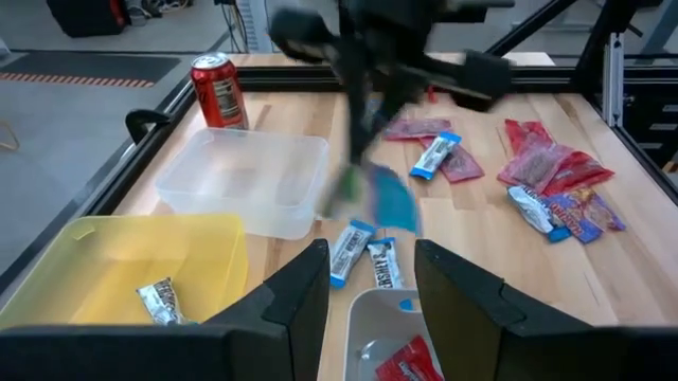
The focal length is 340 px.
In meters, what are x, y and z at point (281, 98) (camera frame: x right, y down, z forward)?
(-0.115, -0.180, 0.651)

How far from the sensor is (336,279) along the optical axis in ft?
1.17

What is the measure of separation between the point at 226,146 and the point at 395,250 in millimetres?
281

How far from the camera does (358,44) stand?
25.4cm

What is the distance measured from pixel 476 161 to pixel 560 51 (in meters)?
2.81

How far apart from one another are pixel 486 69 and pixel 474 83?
0.038 feet

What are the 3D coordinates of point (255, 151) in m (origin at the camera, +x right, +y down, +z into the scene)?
(-0.122, -0.060, 0.488)

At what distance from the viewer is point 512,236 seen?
0.40 metres

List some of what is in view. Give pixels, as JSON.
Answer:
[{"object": "clear tub", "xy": [201, 168]}]

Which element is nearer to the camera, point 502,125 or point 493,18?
point 502,125

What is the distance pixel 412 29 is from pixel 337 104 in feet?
1.31

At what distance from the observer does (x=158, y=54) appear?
2998 mm

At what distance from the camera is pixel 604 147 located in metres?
0.51

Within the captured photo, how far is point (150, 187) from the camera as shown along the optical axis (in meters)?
0.48

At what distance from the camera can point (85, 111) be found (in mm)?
2338

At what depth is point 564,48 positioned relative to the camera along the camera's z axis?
8.760ft

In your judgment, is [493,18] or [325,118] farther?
[493,18]
